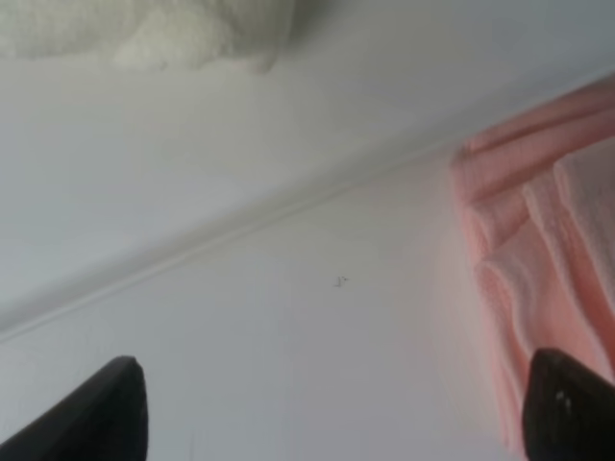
The camera sees the cream towel at (145, 33) at a depth of 12.3 cm.
Relative to the camera, the tray at (239, 135) sits at a depth of 17.6 cm.
The distance separating the tray at (239, 135) and the cream towel at (145, 33) is roughly 5.6 cm.
Pixel (15, 381) lies at roughly 19.0 cm from the camera.
Seen from the camera, of pixel (556, 303) and pixel (594, 44) the further one is pixel (556, 303).
Pixel (470, 109) appears at a camera distance of 18.6 cm.
